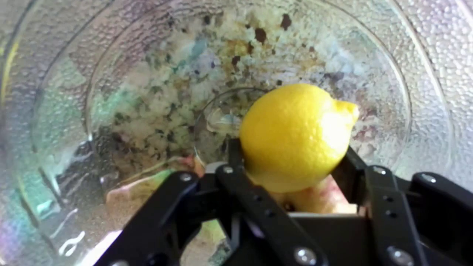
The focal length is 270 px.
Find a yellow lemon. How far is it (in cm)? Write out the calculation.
Position in the image: (295, 133)
Endpoints: (244, 116), (340, 160)
Size in pixels = √((340 - 244)² + (160 - 116)²) = 106 px
Actual size ≈ 5.8 cm
Distance = focal length × actual size / size in pixels = 270 × 5.8 / 106 = 14.8 cm
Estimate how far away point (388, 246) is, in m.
0.072
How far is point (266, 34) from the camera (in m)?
0.207
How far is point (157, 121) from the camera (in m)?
0.224
